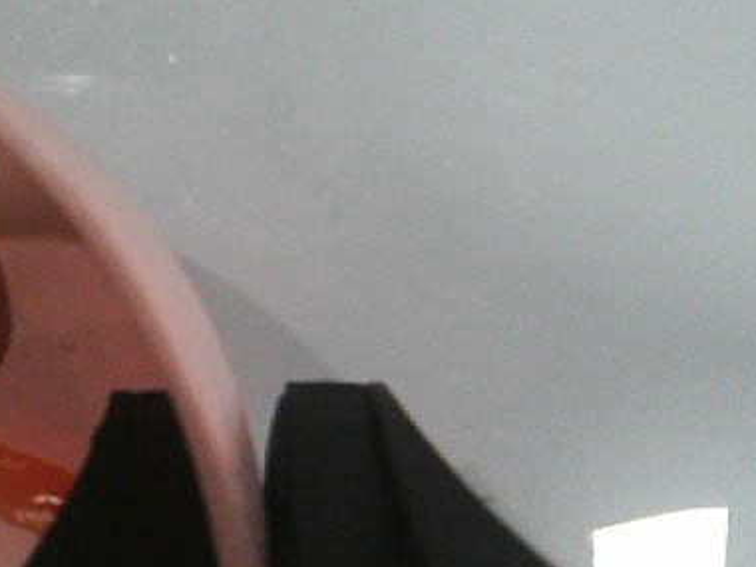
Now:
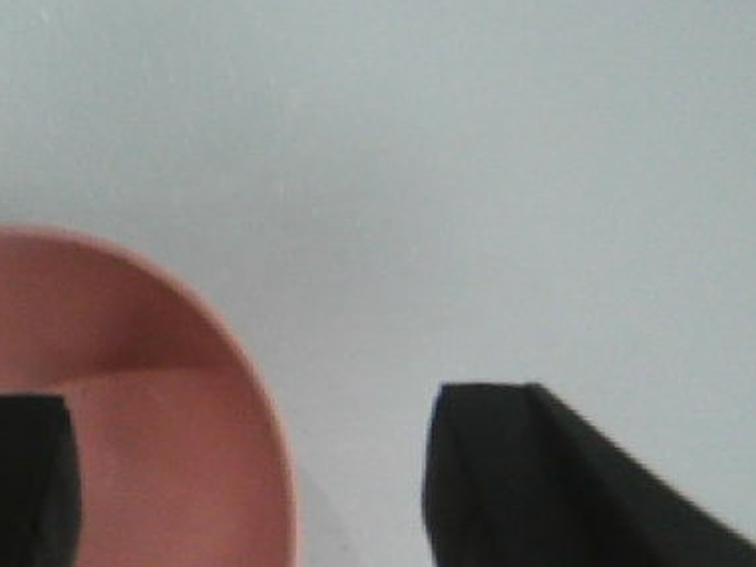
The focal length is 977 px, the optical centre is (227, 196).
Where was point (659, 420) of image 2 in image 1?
out of view
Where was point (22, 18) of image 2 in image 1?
out of view
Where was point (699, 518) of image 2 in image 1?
on the gripper
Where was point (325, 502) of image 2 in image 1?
[467, 408]
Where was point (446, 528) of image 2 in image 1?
on the gripper
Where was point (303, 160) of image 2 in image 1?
out of view
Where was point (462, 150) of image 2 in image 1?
out of view
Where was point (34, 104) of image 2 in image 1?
out of view
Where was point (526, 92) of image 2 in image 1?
out of view
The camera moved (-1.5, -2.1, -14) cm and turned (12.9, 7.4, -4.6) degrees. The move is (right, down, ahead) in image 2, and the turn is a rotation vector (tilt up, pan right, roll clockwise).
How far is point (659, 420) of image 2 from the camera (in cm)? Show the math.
In image 1: out of view, so can't triangulate
Estimated depth: about 27.8 cm
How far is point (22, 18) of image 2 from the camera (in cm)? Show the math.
In image 1: out of view, so can't triangulate
Estimated depth: about 31.1 cm
